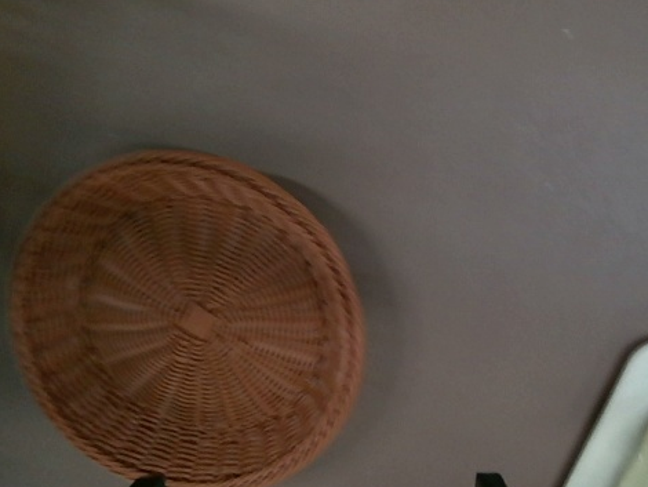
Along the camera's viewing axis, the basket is 469 mm out.
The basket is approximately 291 mm in width.
